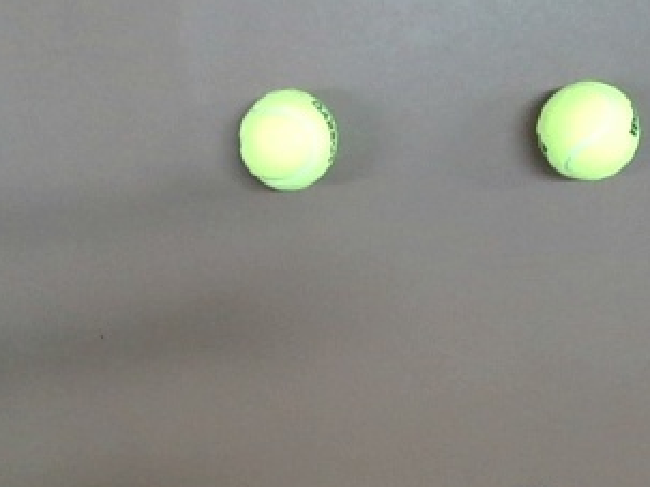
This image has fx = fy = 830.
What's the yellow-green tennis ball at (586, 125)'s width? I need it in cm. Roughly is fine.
7
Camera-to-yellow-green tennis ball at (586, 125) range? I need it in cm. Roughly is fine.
55
